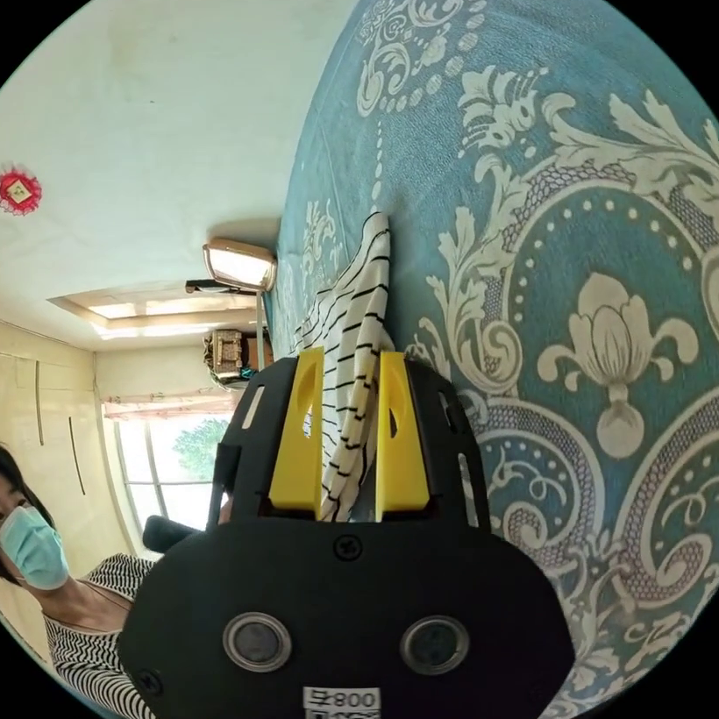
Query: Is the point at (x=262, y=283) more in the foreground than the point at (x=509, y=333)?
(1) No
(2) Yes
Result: (1) No
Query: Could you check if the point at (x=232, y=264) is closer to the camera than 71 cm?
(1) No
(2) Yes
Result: (1) No
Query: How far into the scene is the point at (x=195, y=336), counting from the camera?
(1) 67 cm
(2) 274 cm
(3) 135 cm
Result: (2) 274 cm
